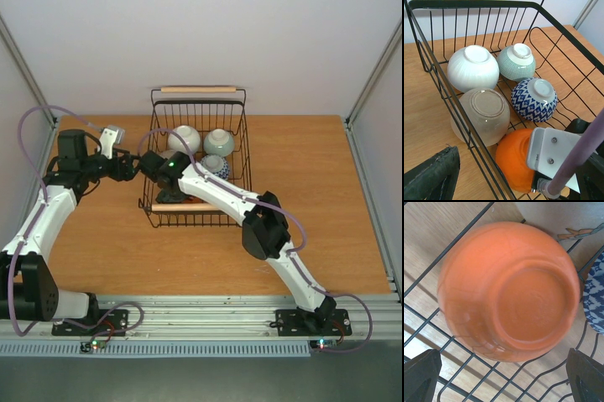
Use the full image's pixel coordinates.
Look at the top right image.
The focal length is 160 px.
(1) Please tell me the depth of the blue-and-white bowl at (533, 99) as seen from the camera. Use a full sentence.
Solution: Along the camera's viewing axis, the blue-and-white bowl at (533, 99) is 34.5 cm out.
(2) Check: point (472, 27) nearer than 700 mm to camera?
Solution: yes
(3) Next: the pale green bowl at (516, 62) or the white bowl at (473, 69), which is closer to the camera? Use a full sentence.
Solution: Between the pale green bowl at (516, 62) and the white bowl at (473, 69), the one more in the foreground is the white bowl.
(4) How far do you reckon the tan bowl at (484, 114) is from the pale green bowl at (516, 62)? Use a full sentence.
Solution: A string stretched from the tan bowl at (484, 114) to the pale green bowl at (516, 62) would measure 18.2 cm.
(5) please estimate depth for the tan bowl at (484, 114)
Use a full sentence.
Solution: The distance between the lens and the tan bowl at (484, 114) is 27.0 cm.
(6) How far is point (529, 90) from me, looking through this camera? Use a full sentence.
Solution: Point (529, 90) has a depth from the camera of 35.4 cm.
